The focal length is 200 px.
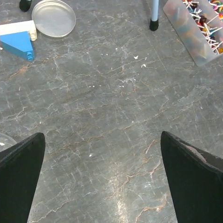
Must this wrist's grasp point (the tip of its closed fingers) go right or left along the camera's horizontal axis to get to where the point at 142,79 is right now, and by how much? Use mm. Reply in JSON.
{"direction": "right", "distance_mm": 72}

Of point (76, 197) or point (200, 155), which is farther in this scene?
point (76, 197)

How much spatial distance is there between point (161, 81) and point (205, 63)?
112mm

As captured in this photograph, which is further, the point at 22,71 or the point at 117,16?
the point at 117,16

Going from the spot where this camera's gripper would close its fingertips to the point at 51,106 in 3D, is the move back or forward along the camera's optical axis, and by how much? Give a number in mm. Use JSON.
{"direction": "forward", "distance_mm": 213}

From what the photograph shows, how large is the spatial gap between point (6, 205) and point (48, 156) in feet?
0.860

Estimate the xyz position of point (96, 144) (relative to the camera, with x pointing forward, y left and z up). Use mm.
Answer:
(370, 27, -60)

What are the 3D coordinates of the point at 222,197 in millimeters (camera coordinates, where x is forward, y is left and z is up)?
(73, -40, -31)

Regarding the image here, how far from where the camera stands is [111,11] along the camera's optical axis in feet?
1.456

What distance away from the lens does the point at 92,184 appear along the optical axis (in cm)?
35.2

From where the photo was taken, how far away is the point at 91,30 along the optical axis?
1.377 ft

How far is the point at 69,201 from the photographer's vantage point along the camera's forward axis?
33.5 cm

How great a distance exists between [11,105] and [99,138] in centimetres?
16.6

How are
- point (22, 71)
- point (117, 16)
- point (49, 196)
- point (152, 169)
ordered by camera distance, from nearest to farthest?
point (49, 196)
point (22, 71)
point (152, 169)
point (117, 16)

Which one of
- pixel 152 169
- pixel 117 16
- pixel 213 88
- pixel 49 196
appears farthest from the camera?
pixel 213 88

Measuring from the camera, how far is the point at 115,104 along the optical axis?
1.304 feet

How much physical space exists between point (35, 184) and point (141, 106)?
1.023ft

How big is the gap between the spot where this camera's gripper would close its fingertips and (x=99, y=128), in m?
0.230

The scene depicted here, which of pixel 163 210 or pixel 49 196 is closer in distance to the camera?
pixel 49 196

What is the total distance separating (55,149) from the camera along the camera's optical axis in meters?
0.348

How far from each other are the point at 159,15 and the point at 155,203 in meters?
0.415

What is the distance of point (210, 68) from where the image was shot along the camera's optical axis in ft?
1.589

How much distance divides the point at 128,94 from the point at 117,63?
2.74 inches

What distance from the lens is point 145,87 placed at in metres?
0.424

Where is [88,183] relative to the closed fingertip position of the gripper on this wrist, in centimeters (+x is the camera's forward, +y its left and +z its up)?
(20.1, 3.3, -10.8)

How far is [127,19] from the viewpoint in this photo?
17.75 inches

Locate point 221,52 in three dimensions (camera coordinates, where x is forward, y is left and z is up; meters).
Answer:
(0.450, -0.244, 0.131)
